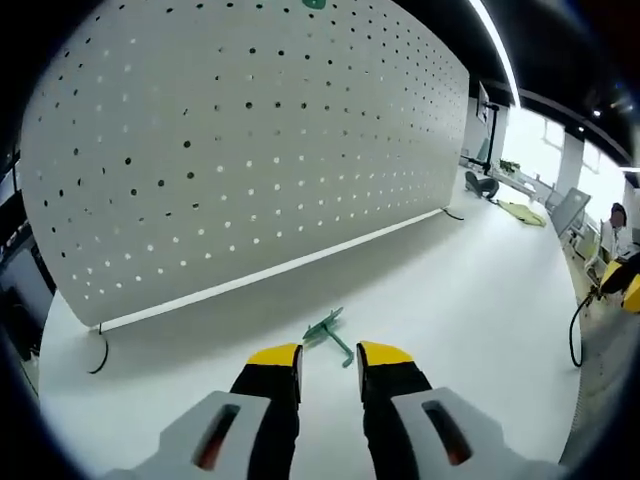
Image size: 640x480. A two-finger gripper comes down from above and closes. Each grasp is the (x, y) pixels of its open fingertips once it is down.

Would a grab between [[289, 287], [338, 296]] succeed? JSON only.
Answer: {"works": false, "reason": "misses"}

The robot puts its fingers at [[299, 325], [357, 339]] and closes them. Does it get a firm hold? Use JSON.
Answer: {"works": true}

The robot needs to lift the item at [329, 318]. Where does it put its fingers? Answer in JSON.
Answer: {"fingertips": [[323, 311], [326, 353]]}

